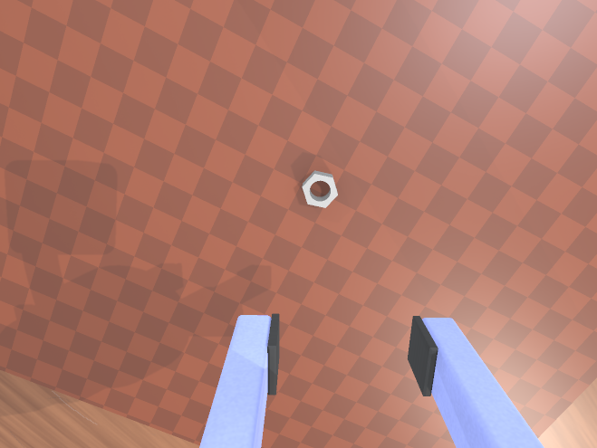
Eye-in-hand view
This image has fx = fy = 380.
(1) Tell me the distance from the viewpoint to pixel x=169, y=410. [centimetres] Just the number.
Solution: 25
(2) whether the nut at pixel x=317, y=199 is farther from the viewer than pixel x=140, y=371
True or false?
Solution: false
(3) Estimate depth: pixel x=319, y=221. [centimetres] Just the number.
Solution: 21
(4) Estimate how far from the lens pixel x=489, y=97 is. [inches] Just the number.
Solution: 7
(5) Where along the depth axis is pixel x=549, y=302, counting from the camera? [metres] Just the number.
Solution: 0.22
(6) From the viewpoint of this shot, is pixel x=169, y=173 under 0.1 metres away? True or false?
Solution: false
